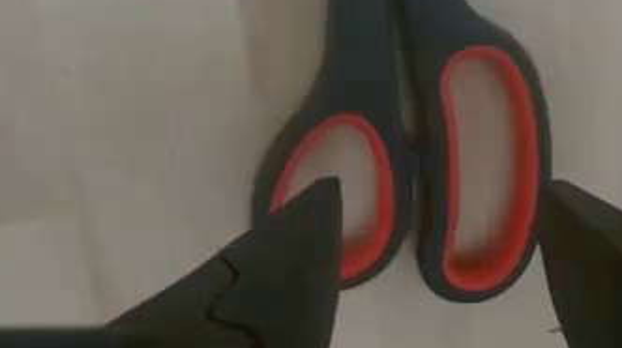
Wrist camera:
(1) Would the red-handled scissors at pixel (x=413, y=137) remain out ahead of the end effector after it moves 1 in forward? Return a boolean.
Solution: true
